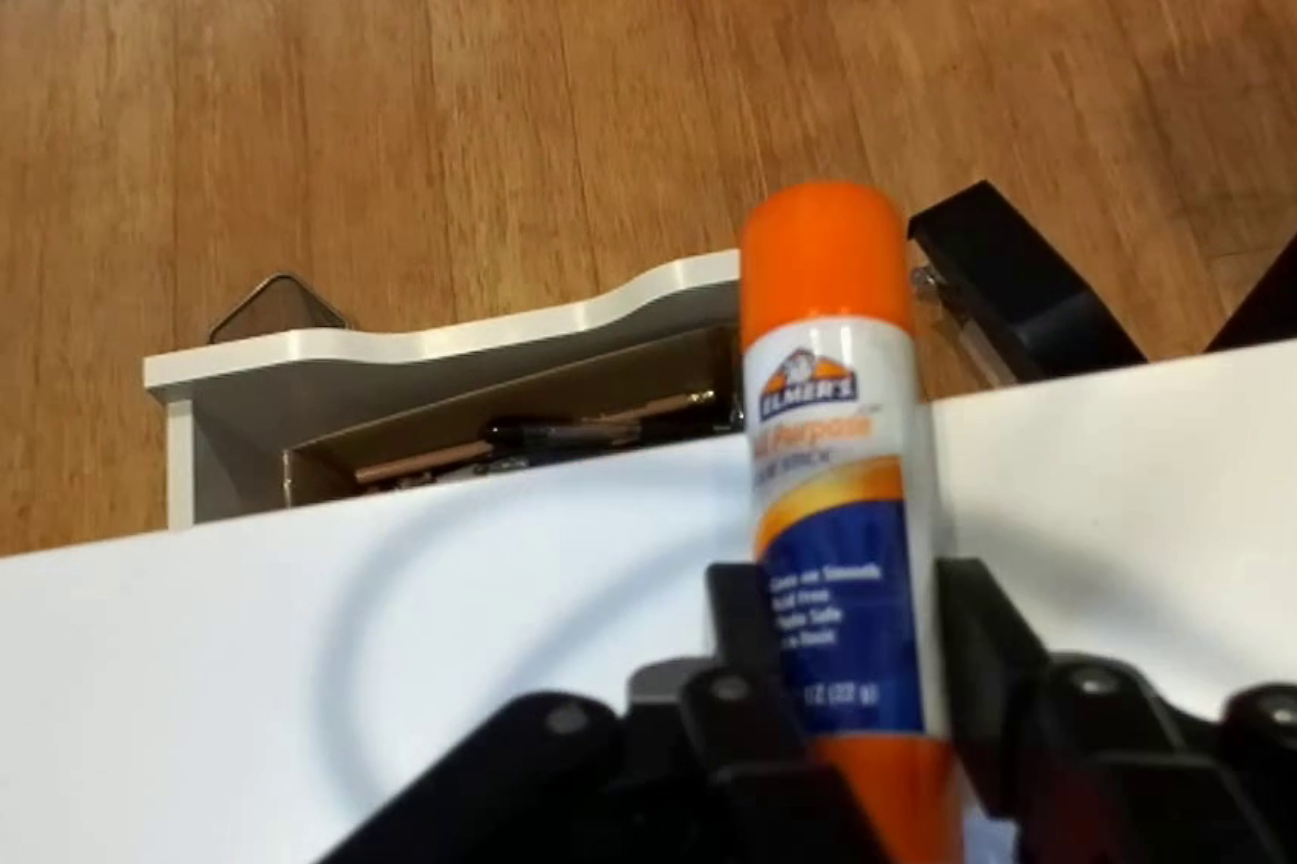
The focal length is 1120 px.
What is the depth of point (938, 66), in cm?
111.8
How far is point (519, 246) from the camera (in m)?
1.092
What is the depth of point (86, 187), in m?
1.167
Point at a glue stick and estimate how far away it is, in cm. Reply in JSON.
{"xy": [840, 439], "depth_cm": 16.3}
